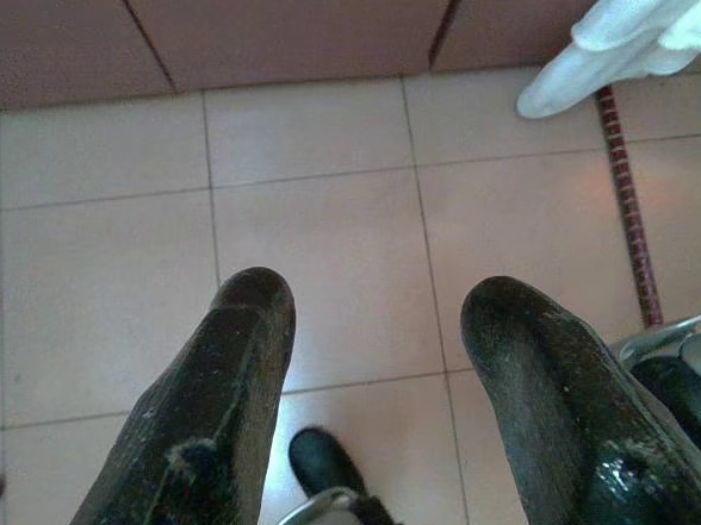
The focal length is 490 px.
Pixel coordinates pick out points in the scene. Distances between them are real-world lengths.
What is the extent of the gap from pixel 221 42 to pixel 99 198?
0.939ft

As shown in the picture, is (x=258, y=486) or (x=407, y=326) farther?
(x=407, y=326)

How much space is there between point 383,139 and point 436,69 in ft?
0.416

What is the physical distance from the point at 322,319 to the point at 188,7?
41.2 centimetres

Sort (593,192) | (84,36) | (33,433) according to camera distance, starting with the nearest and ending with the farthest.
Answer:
(84,36) → (33,433) → (593,192)

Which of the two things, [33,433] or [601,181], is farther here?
[601,181]

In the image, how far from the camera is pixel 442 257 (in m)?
0.696

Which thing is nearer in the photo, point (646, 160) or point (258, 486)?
point (258, 486)

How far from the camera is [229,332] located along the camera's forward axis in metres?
0.072

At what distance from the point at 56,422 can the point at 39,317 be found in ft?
0.467

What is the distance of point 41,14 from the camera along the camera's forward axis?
1.606 feet

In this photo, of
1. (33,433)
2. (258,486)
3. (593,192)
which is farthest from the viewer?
(593,192)

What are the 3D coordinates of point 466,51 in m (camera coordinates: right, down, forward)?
(0.161, -0.293, 0.659)

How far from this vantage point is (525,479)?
7.8 centimetres

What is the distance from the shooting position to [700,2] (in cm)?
40.8

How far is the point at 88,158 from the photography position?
2.236ft

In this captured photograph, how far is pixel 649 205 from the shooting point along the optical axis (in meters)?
0.727

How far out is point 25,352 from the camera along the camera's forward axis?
0.645m

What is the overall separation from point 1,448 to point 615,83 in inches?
40.48

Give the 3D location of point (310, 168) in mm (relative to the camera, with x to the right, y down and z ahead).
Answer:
(-58, -138, 699)

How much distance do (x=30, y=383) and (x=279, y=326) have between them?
710 mm

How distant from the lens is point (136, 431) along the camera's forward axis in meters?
0.061

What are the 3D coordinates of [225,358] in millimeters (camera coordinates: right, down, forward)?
(-17, 13, 67)
